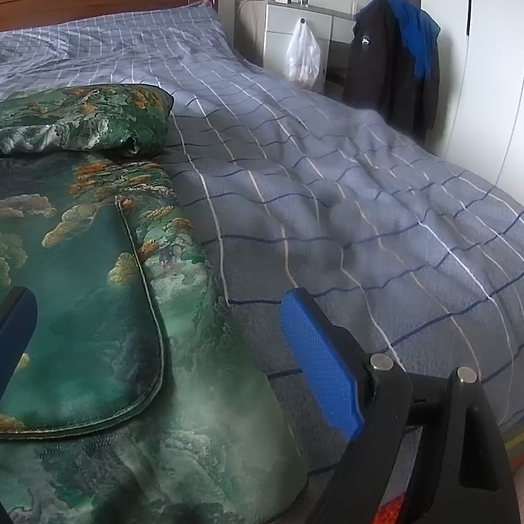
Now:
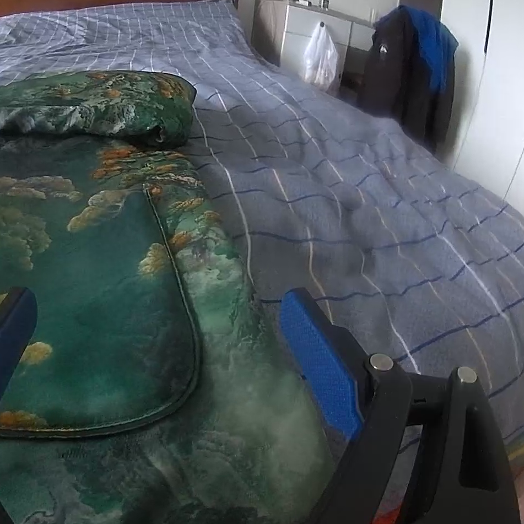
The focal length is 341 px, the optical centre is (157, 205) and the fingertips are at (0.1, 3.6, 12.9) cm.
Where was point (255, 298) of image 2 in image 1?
[221, 300]
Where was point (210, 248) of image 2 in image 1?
[177, 254]
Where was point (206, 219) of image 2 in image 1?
[174, 226]
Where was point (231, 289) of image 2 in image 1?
[195, 293]
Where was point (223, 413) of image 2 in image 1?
[189, 413]
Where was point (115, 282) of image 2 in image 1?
[87, 293]
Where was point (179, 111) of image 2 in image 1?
[152, 121]
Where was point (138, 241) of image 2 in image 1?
[108, 252]
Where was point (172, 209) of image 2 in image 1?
[143, 219]
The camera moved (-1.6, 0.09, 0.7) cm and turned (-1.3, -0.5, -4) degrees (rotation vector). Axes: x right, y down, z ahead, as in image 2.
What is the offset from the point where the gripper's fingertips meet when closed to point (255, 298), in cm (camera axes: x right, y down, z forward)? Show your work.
Same point in image 1: (221, 300)
Lens distortion: too large to triangulate
Depth by eye ~ 14.2 cm
Right of the camera ~ 4.4 cm
Down from the camera ~ 4.1 cm
From the fingertips = (right, down, depth) - fingertips = (4.4, 4.1, 14.2) - (0.1, 3.6, 12.9) = (4.3, 0.5, 1.3) cm
Would the fingertips close on that exact spot? maybe
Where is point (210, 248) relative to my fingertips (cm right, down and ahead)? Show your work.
Same point in image 1: (177, 254)
Lens distortion: small
With the camera's turn undone = (177, 254) rotated by (1.3, 0.5, 4) degrees = (177, 248)
Parallax in x = 177 - 210 = -33 px
Pixels from centre = 177 - 157 = 20 px
Depth = (focal length * move right - pixels from centre * move ahead) / parallax = (341 * (-1.6) - 20 * 0.7) / (-33) = (-545.6 - 14) / (-33) = -559.6 / (-33) = 17.0 cm
Right of the camera = (x - centre x) * depth / focal length = (210 - 157) * 17.0 / 341 = 2.6 cm
Down from the camera = (y - centre y) * depth / focal length = (248 - 205) * 17.0 / 341 = 2.1 cm
From the fingertips = (right, down, depth) - fingertips = (2.6, 2.1, 17.0) - (0.1, 3.6, 12.9) = (2.5, -1.5, 4.1) cm
Would the fingertips close on that exact spot? no
